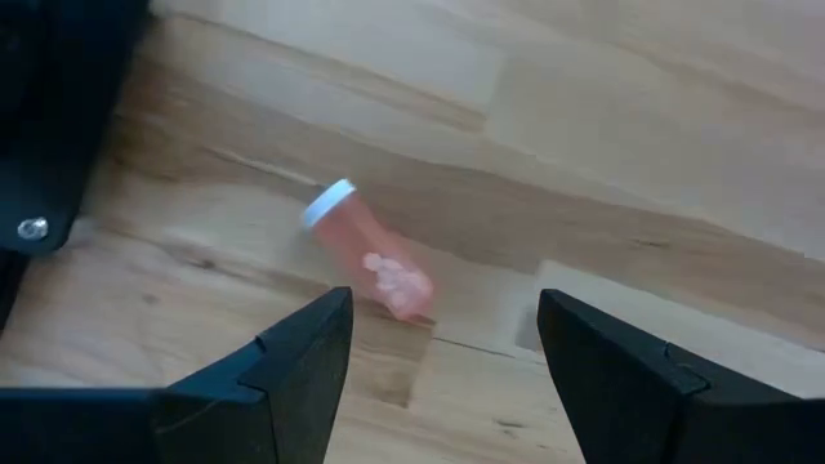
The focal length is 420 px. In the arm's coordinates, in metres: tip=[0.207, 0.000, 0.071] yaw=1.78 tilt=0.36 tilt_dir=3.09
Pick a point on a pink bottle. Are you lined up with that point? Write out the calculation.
Pink bottle: pixel (391, 279)
Going straight down, the gripper lands at: (418, 274)
Error right in the picture: about -0.014 m
Error up in the picture: about -0.001 m
Picture right, in the arm's axes = (cos(yaw), sin(yaw)) = (cos(1.78), sin(1.78)) = (-0.208, 0.978)
Picture up, in the arm's axes = (-sin(yaw), cos(yaw)) = (-0.978, -0.208)
Move = error right * picture right + error up * picture up = -0.014 * (-0.208, 0.978) + (-0.001) * (-0.978, -0.208) = (0.004, -0.013) m
New position = tip + move = (0.207, 0.000) + (0.004, -0.013) = (0.211, -0.013) m
Length of the move = sqrt(0.004^2 + (-0.013)^2) = 0.014 m
Lined up (within 0.02 m)? 0.014 < 0.02, so yes
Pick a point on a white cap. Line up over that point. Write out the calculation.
White cap: pixel (339, 191)
Going straight down, the gripper lands at: (418, 274)
Error right in the picture: about -0.038 m
Error up in the picture: about 0.040 m
Picture right, in the arm's axes = (cos(yaw), sin(yaw)) = (cos(1.78), sin(1.78)) = (-0.208, 0.978)
Picture up, in the arm's axes = (-sin(yaw), cos(yaw)) = (-0.978, -0.208)
Move = error right * picture right + error up * picture up = -0.038 * (-0.208, 0.978) + 0.040 * (-0.978, -0.208) = (-0.031, -0.045) m
New position = tip + move = (0.207, 0.000) + (-0.031, -0.045) = (0.176, -0.045) m
Length of the move = sqrt((-0.031)^2 + (-0.045)^2) = 0.055 m
Lined up before the move (within 0.02 m)? 0.055 >= 0.02, so no
